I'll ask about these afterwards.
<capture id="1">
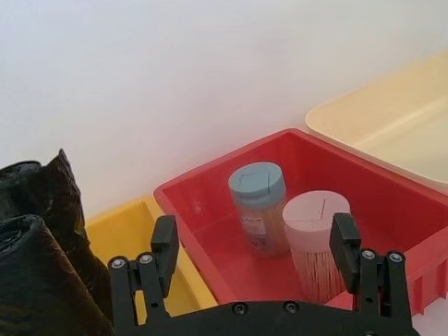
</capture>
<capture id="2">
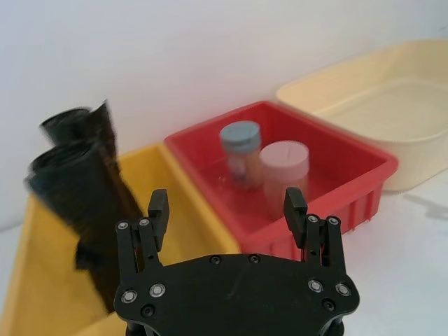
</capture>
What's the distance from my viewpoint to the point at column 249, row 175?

15.2 inches

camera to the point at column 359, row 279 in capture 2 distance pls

10.3 inches

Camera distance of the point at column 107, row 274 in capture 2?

10.7 inches

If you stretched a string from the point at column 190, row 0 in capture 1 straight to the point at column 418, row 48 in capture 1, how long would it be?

14.7 inches

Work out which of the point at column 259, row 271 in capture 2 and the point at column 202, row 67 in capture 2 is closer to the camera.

The point at column 259, row 271 in capture 2

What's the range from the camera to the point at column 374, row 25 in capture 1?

20.0 inches

